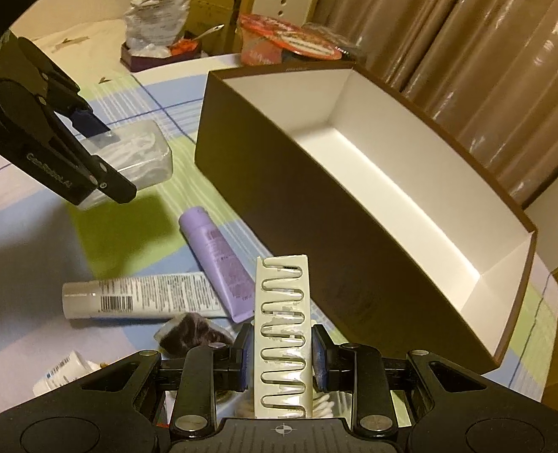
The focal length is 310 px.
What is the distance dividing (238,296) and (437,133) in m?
0.317

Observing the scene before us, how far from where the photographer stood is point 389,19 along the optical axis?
4.041 ft

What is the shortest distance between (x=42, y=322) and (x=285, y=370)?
0.209 meters

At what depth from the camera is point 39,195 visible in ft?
0.860

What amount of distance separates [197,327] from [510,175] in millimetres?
1466

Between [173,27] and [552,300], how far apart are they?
4.597 feet

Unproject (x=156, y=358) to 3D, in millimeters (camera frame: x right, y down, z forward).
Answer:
(-37, 39, 83)

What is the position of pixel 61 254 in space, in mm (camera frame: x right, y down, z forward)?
(-196, 21, 235)

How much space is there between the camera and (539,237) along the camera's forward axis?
0.720 meters

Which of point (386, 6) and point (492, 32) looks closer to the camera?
point (492, 32)

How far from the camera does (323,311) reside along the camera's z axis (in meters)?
0.280

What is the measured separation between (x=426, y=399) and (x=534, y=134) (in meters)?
1.458

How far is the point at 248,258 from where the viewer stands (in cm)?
29.5

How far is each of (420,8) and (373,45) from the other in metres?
0.333

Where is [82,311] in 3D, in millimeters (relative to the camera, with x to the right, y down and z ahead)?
(-146, 59, 195)

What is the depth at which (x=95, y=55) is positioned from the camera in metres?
0.972

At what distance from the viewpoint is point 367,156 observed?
456mm

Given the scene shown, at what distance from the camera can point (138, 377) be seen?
6.9 centimetres

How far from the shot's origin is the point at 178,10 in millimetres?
945

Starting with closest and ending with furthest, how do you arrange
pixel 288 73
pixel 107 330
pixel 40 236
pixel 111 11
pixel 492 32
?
pixel 107 330, pixel 40 236, pixel 288 73, pixel 492 32, pixel 111 11

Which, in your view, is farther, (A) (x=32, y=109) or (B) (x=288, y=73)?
(B) (x=288, y=73)

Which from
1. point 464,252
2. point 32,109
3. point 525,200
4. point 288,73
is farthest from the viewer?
point 525,200

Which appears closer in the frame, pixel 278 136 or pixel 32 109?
pixel 32 109
